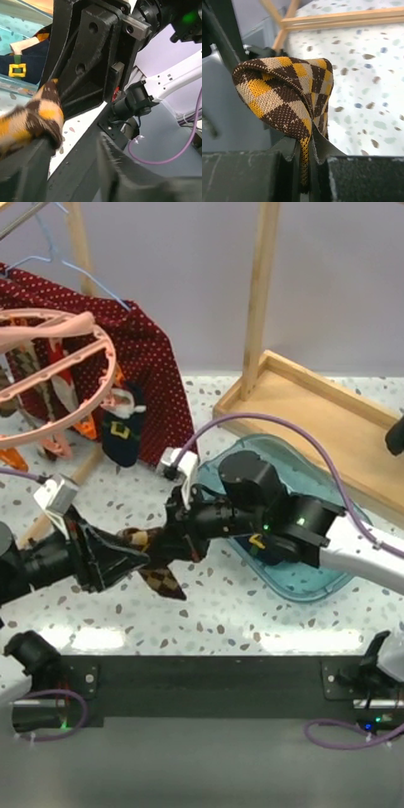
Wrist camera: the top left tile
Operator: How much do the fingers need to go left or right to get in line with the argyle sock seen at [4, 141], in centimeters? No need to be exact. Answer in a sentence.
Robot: In the left-right direction, the argyle sock seen at [4, 141] is displaced from the claw by 5cm left.
